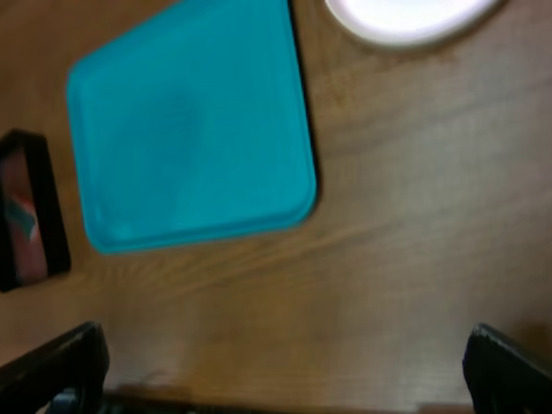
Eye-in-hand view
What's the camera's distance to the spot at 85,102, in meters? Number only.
0.603
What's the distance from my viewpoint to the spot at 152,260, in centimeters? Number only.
54.4
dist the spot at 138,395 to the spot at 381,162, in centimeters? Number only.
50.1
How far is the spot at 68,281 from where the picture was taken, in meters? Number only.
0.656
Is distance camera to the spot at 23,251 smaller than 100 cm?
yes
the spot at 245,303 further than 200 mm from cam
yes
